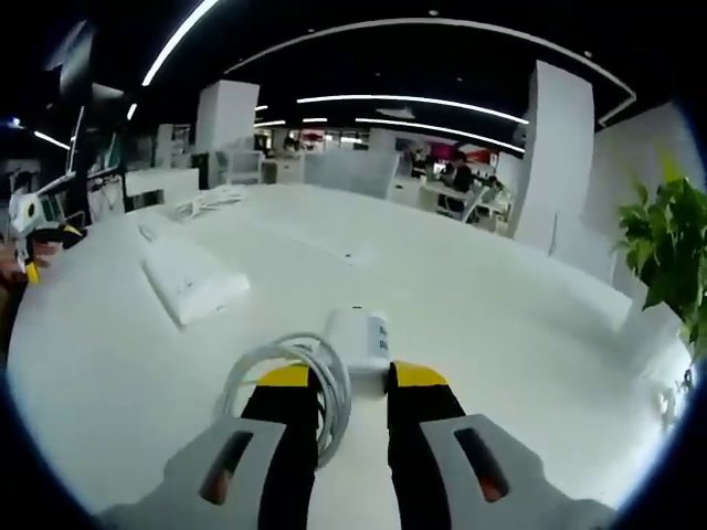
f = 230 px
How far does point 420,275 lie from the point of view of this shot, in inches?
Roughly 13.7 inches
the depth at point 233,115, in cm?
Roughly 336.6 centimeters
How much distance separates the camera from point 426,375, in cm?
Roughly 8.9 centimeters
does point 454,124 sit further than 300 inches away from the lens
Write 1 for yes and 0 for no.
0
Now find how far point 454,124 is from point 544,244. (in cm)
Roughly 279.5 centimeters
